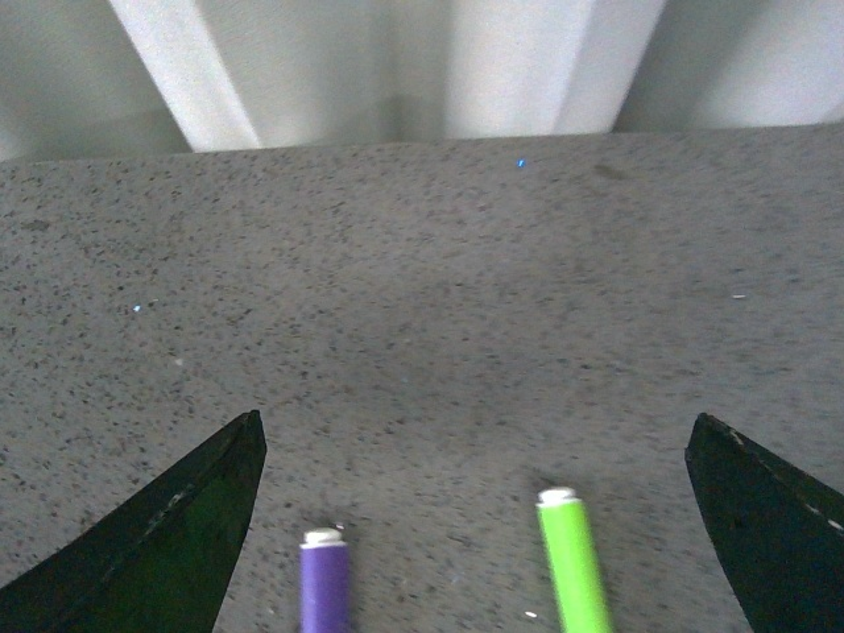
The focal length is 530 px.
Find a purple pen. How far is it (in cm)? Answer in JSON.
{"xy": [326, 586], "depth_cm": 18.1}
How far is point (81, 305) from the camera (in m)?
0.239
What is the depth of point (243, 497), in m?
0.090
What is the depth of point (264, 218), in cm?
26.1
